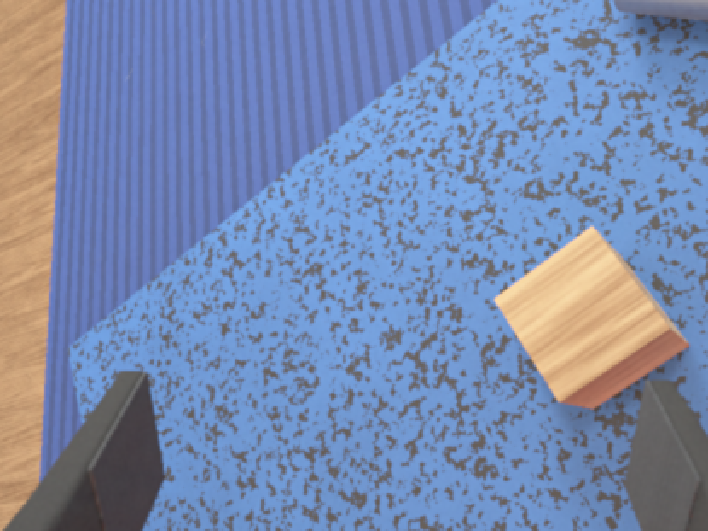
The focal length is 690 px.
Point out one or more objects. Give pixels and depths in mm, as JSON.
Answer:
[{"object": "cube", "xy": [589, 321], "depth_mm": 225}]

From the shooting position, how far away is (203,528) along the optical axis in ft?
1.15

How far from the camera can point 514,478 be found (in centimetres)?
27.0

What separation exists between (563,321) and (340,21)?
23.0 cm

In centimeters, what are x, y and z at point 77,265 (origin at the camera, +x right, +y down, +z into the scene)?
(-17.7, 0.0, 46.0)

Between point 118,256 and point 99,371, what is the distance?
0.07 meters

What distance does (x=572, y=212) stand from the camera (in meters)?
0.28

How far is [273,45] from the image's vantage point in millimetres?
407

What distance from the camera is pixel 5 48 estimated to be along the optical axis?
1881 millimetres

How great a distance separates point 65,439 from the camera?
42.7 centimetres

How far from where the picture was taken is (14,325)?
156.4cm

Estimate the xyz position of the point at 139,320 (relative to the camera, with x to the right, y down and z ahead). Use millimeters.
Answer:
(-123, 31, 412)

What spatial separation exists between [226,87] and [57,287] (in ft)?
0.57

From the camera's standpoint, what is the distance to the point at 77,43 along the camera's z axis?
0.52 m
